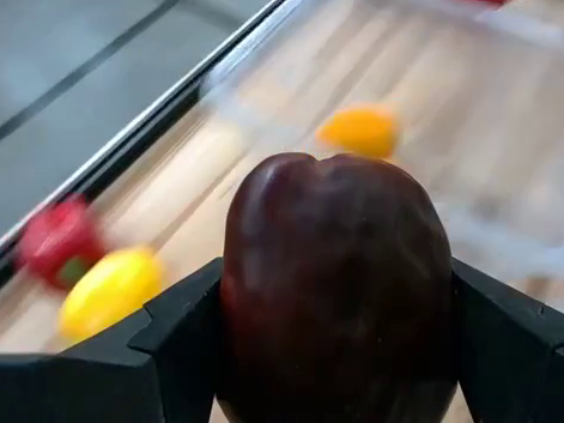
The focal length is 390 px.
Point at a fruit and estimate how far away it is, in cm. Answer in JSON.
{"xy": [337, 292], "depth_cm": 8.0}
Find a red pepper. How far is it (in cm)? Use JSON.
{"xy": [60, 242], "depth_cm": 31.3}
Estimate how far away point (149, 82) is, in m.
1.773
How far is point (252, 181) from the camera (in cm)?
9.3
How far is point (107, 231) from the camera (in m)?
0.381
